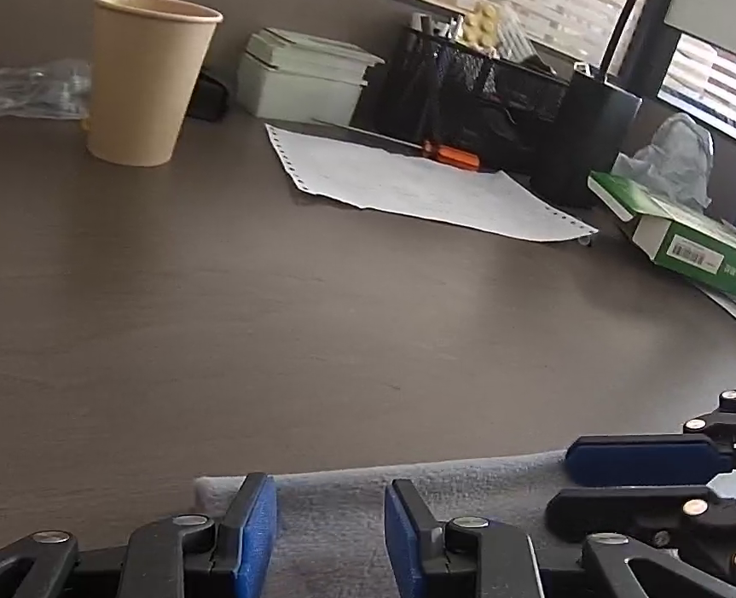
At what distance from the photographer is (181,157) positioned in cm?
38.2

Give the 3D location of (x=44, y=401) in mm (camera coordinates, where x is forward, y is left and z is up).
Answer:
(177, 99, -30)

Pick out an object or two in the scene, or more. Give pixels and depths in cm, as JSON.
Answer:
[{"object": "grey towel", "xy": [336, 596], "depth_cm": 14.6}, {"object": "counter", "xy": [80, 332], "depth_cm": 21.1}]

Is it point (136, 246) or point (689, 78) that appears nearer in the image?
point (136, 246)

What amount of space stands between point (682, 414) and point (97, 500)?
0.278 m

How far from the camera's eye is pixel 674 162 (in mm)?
629

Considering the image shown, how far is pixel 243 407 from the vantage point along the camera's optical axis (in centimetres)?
20.6

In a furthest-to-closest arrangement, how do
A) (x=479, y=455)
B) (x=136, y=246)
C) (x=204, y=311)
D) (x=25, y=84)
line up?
1. (x=25, y=84)
2. (x=136, y=246)
3. (x=204, y=311)
4. (x=479, y=455)

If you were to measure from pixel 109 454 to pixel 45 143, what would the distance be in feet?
0.841

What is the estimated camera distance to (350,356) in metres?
0.252

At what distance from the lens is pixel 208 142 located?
0.421 meters

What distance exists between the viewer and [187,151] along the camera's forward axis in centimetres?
39.6

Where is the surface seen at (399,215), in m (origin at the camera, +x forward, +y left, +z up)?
(0.405, -0.020, 0.053)

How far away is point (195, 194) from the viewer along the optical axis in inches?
13.40

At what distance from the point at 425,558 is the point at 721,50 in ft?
2.744

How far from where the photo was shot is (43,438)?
0.541 ft

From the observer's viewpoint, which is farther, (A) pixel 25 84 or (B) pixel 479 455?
(A) pixel 25 84

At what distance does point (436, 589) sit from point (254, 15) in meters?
0.518
